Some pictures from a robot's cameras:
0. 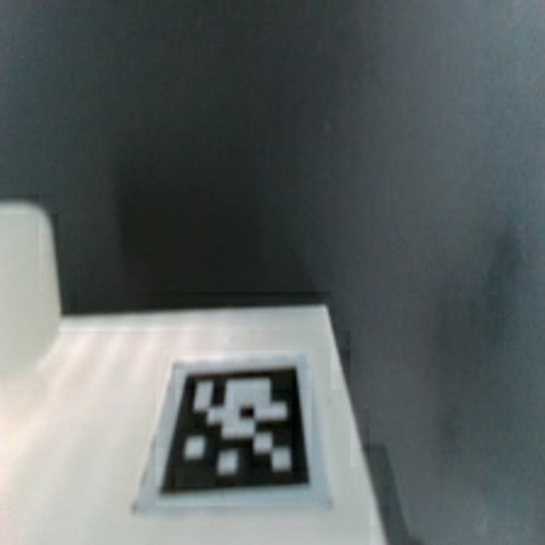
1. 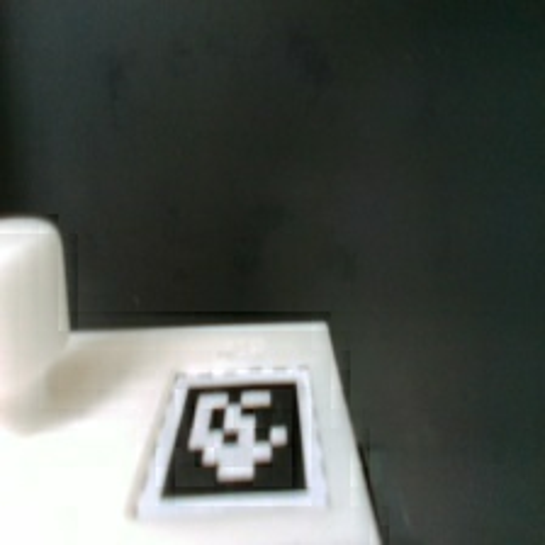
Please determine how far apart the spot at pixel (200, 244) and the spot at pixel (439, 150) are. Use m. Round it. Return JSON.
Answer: {"answer_m": 0.08}
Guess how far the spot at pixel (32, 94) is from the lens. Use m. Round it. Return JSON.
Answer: {"answer_m": 0.13}
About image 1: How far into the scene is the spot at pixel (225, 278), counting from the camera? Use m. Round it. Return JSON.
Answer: {"answer_m": 0.14}
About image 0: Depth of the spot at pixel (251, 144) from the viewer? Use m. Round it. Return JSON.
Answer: {"answer_m": 0.08}
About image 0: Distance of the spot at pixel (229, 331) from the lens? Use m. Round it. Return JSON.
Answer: {"answer_m": 0.08}
